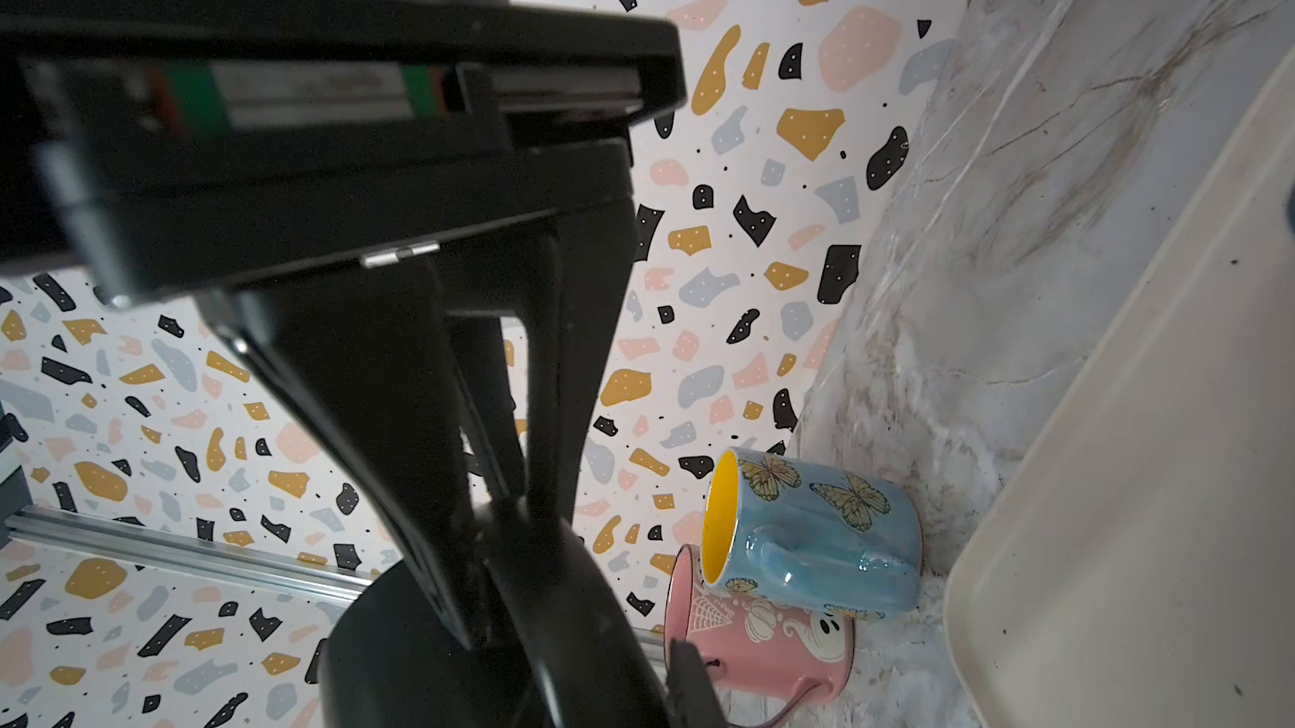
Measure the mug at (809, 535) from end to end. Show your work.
Real size ≈ 13.6 cm
Endpoints: (705, 513), (921, 560)
Size in pixels = √((921 − 705)² + (560 − 513)²) = 221 px
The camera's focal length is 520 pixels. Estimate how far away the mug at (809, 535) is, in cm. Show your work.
Depth = focal length × real size ÷ size in pixels = 520 × 13.6 ÷ 221 = 32.0 cm
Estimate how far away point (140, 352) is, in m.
0.605
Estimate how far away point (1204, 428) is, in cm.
17.4
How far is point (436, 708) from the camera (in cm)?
10.7
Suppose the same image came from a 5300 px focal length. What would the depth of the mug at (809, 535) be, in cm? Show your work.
Depth = focal length × real size ÷ size in pixels = 5300 × 13.6 ÷ 221 = 326.2 cm
